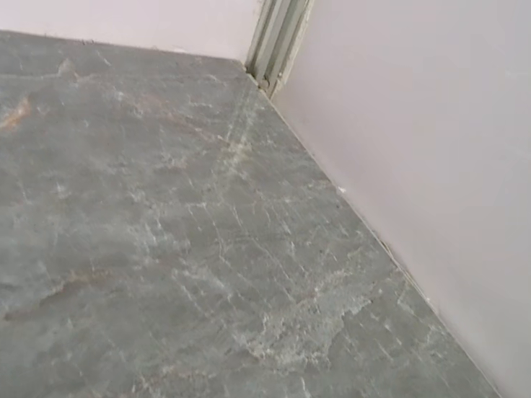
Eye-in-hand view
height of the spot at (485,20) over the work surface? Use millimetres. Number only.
140

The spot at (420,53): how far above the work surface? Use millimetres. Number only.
98

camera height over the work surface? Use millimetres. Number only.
189

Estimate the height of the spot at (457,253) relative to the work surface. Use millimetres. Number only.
15

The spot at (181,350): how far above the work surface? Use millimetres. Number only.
0

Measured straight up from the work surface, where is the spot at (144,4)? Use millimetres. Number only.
46

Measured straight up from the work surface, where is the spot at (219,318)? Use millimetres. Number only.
0

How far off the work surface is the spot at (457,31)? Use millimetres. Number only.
125

